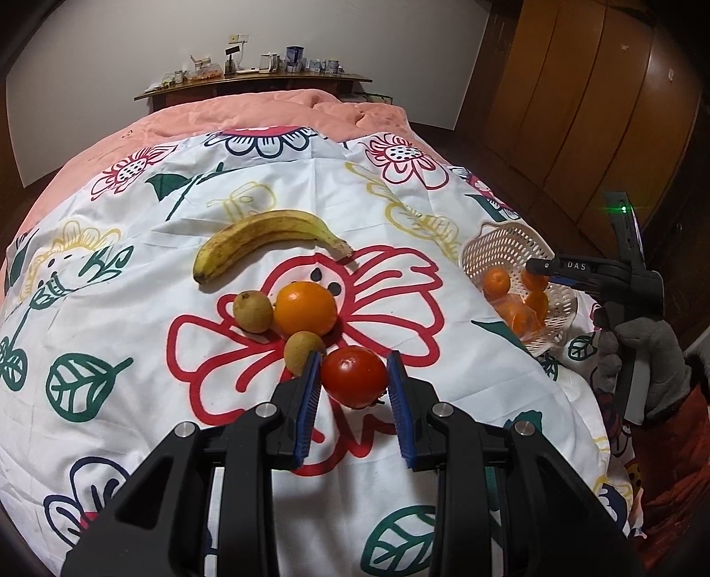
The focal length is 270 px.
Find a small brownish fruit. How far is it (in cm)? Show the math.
Location: (252, 309)
Edges: (251, 332), (255, 290)
Size in the image = sqrt((255 - 251)^2 + (332 - 290)^2) = 42 px
True size ≈ 2.7 cm
Depth = focal length * true size / size in the image = 270 * 2.7 / 42 = 17.4 cm
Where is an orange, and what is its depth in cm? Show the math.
Location: (304, 305)
Edges: (274, 308), (336, 308)
Size in the image = 336 - 274 = 62 px
True size ≈ 3.9 cm
Depth = focal length * true size / size in the image = 270 * 3.9 / 62 = 17.0 cm
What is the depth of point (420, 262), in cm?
21.4
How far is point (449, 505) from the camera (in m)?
0.041
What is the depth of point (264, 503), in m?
0.043
